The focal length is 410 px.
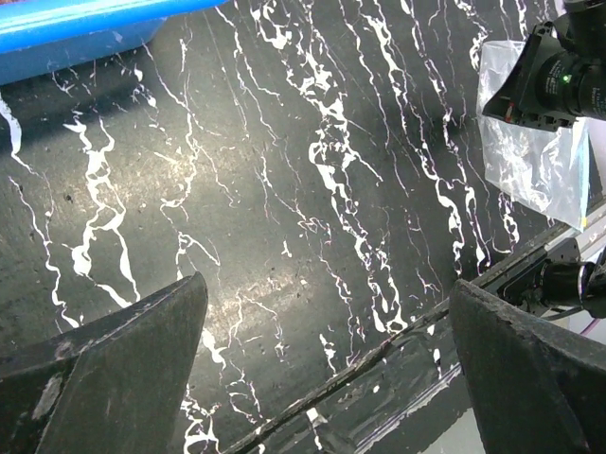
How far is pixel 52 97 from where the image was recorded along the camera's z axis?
296mm

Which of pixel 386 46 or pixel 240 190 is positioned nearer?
pixel 240 190

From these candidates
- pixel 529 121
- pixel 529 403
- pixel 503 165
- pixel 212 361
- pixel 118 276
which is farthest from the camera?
pixel 503 165

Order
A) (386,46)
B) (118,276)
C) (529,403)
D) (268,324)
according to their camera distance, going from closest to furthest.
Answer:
(529,403), (118,276), (268,324), (386,46)

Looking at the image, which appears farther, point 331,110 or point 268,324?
point 331,110

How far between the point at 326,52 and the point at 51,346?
387 millimetres

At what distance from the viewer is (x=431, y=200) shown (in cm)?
46.6

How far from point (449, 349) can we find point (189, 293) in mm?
410

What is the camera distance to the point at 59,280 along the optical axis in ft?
0.953

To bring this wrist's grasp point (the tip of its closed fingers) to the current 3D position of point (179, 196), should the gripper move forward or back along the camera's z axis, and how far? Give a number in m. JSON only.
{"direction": "forward", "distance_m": 0.184}

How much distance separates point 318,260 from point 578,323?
45.8 centimetres

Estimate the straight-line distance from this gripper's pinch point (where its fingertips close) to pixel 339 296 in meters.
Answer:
0.254

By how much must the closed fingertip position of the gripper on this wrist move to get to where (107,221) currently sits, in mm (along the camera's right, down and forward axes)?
(-150, -24, 158)

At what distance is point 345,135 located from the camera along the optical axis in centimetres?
41.3

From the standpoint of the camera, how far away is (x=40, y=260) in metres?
0.286

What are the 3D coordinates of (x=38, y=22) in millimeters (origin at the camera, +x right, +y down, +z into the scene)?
(-115, -89, 185)

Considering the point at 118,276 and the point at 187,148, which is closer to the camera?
the point at 118,276

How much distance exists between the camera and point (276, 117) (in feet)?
1.238

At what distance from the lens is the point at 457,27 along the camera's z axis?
1.669 ft

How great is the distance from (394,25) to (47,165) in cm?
37.4

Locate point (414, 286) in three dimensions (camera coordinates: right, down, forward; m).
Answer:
(0.123, 0.065, 0.444)

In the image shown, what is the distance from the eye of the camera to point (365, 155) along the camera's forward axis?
42.4 centimetres

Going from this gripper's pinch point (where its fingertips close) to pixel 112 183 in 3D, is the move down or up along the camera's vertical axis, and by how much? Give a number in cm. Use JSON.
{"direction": "up", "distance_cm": 5.2}

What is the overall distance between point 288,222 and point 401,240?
0.138m

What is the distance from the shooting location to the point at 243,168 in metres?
0.360

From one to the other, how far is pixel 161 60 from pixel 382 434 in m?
0.401

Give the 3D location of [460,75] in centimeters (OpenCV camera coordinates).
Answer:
(20.0, -19.3, 50.5)
